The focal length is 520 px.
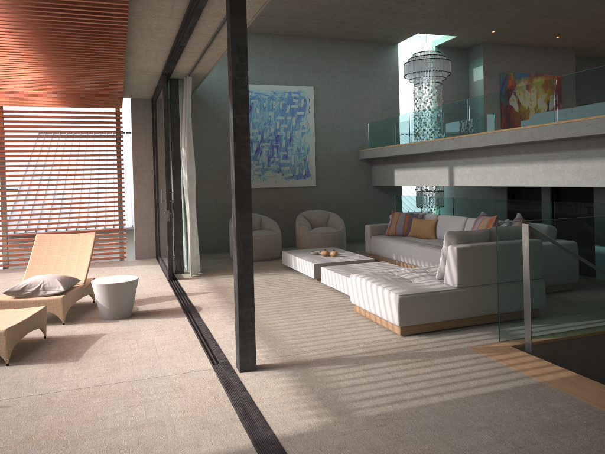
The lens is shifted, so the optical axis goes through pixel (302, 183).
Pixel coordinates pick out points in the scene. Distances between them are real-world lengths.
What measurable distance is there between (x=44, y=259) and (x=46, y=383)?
2.69 m

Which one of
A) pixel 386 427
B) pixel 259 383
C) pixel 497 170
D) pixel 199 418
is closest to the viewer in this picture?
pixel 386 427

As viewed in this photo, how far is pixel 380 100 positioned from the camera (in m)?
11.3

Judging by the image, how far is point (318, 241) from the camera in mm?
9173

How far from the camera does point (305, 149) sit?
10696mm

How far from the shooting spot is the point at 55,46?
519 cm

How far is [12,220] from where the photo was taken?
8.99m

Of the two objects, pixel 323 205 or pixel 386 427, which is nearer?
pixel 386 427

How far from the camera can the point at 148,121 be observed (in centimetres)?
969

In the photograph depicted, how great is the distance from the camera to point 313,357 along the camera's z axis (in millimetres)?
4018

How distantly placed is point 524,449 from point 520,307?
75.2 inches

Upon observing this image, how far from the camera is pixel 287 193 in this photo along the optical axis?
34.8 ft

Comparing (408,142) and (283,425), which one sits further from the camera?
(408,142)

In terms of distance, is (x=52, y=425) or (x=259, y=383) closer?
(x=52, y=425)

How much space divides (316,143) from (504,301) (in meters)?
6.90

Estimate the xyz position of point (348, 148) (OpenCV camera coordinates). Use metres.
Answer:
(0.98, -0.74, 11.06)

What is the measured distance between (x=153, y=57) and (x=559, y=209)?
5.74m

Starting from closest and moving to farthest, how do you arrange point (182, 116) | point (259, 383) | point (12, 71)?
point (259, 383), point (12, 71), point (182, 116)

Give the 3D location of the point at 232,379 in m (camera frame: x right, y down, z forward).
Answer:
(-0.49, 1.36, 3.62)

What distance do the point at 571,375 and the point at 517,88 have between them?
443cm

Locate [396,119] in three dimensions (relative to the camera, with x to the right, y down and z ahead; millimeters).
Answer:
(1808, -1228, 10014)

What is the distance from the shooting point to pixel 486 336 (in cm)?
445

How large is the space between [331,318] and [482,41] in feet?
28.0
